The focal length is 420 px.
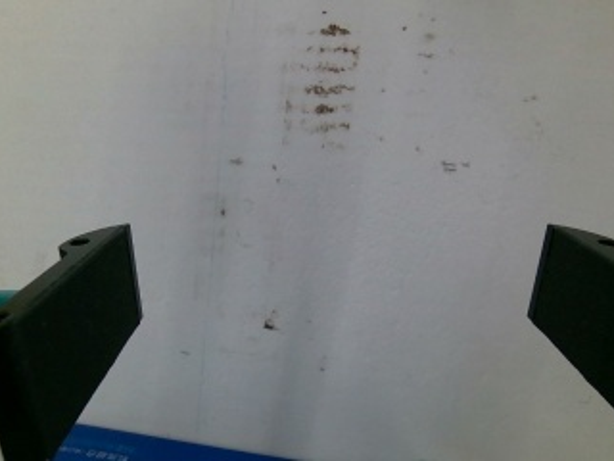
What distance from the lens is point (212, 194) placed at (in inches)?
10.02

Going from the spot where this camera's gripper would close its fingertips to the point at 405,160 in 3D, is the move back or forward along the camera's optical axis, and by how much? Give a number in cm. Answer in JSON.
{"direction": "forward", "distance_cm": 13.3}

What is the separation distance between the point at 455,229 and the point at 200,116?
0.17 metres

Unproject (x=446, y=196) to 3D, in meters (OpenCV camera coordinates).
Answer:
(0.082, -0.020, 0.247)

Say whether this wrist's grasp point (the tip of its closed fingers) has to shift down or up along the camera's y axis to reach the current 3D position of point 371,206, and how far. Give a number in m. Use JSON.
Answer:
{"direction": "up", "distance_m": 0.022}

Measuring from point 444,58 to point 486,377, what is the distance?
0.19 m

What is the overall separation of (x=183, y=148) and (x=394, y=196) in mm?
131

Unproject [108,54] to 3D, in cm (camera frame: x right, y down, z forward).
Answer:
(-12.1, -10.7, 25.0)

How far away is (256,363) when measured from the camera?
0.863ft

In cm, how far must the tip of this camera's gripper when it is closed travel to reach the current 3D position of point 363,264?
14.3

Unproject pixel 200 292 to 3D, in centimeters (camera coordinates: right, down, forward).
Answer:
(-6.7, 3.9, 26.1)

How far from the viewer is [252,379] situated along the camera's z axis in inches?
10.40

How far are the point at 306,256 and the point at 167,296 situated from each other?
0.09 meters

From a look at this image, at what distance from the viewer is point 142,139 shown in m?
0.25

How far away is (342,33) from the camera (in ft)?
0.79

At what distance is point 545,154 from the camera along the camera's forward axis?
0.24 metres

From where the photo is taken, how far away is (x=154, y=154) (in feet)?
0.83

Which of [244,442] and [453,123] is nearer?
[453,123]

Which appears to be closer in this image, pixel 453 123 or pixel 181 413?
pixel 453 123

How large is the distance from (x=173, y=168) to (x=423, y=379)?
0.20m

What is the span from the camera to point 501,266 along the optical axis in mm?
249

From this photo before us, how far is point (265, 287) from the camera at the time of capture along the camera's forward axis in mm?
258

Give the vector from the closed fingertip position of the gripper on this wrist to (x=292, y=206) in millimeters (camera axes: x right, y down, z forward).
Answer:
(-16, -22, 139)

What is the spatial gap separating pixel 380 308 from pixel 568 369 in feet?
0.39
